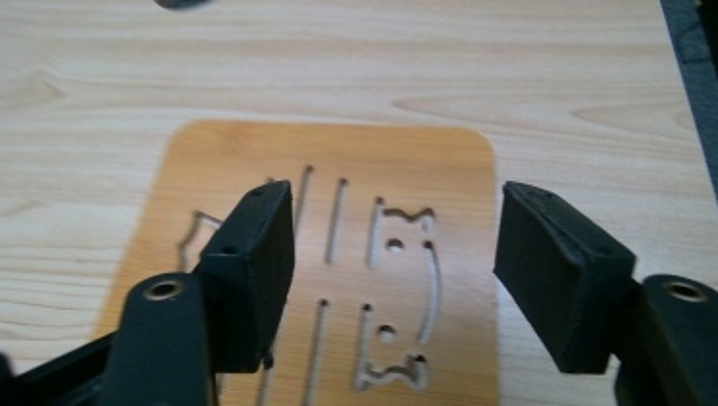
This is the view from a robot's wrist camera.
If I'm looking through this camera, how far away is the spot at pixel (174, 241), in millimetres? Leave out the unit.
166

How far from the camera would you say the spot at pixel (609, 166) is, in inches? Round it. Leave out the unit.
6

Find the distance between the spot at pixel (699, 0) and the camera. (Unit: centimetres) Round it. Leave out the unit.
105

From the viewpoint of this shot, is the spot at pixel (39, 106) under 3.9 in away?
No.

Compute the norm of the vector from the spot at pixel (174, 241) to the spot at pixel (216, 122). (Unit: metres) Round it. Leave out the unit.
0.06

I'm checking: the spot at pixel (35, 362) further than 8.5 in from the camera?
No.

